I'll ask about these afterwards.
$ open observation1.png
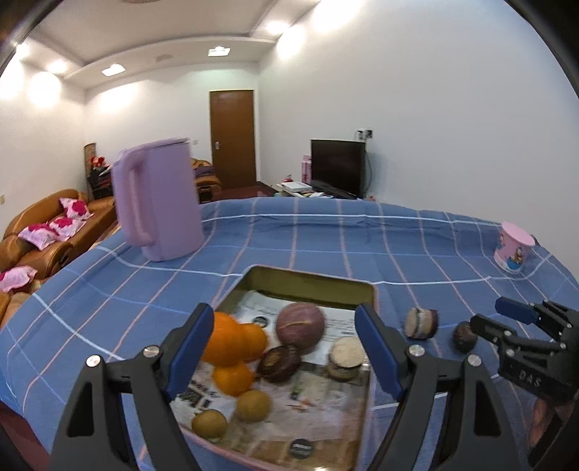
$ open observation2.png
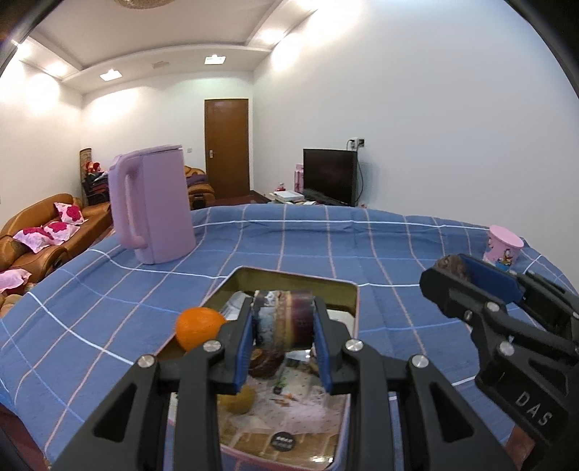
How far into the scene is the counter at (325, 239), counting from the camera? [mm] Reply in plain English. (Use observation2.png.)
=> I'd estimate 428 mm.
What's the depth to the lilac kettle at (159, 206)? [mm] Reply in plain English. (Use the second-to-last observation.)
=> Estimated at 328 mm.
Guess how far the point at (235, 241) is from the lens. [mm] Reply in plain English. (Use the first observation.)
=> 420 mm.
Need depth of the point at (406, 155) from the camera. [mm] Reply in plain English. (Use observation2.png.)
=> Looks like 1191 mm.
